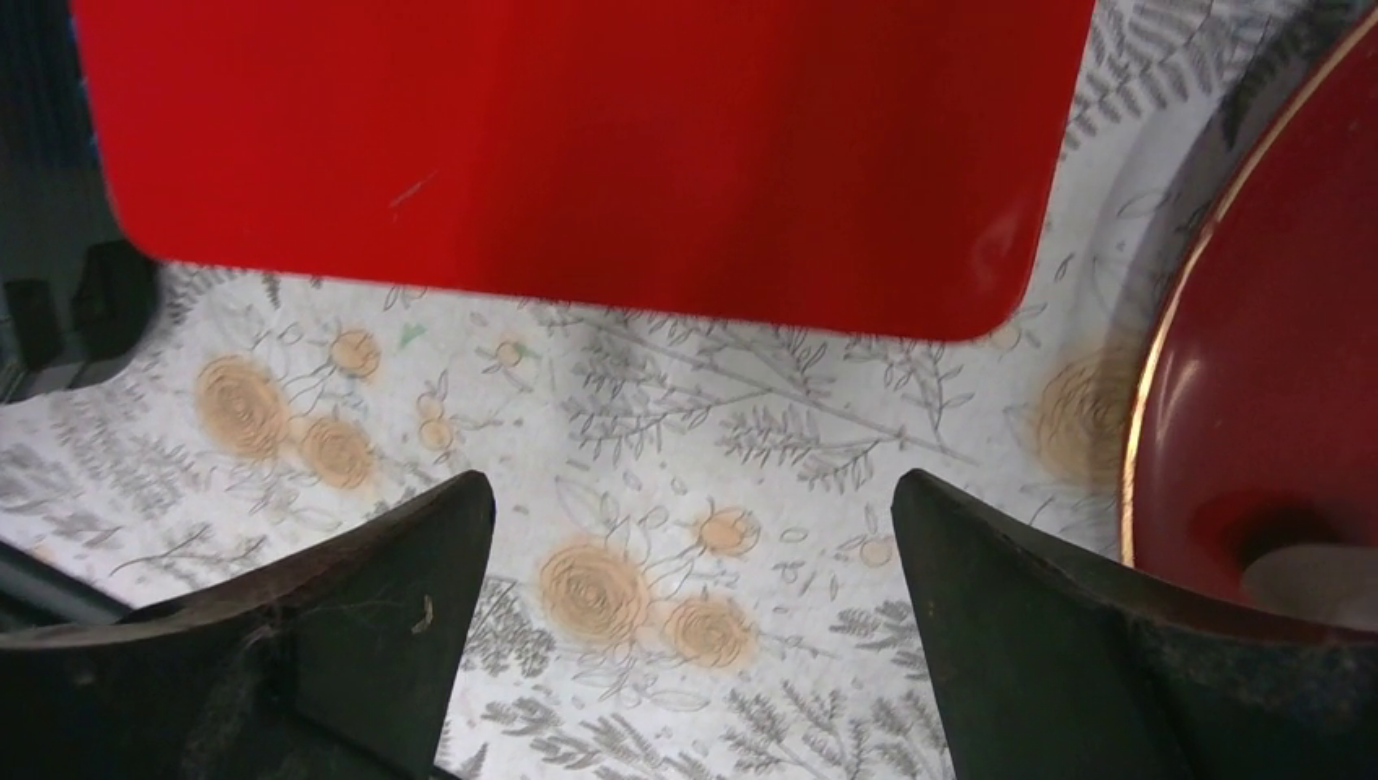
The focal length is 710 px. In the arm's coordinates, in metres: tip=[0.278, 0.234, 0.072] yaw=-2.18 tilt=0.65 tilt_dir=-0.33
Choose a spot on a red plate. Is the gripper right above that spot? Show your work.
Red plate: pixel (772, 161)
Going straight down, the gripper lands at: (742, 400)
Offset right in the picture ≈ 0.016 m
Offset up in the picture ≈ 0.065 m
Picture right, in the arm's axes = (cos(yaw), sin(yaw)) = (cos(-2.18), sin(-2.18)) = (-0.572, -0.820)
Picture up, in the arm's axes = (-sin(yaw), cos(yaw)) = (0.820, -0.572)
Move = offset right × picture right + offset up × picture up = 0.016 × (-0.572, -0.820) + 0.065 × (0.820, -0.572) = (0.044, -0.050) m
Target = tip + move = (0.278, 0.234) + (0.044, -0.050) = (0.322, 0.184) m
Distance to move = √(0.044² + (-0.050)²) = 0.067 m
Lined up (within 0.02 m)? 0.067 ≥ 0.02, so no
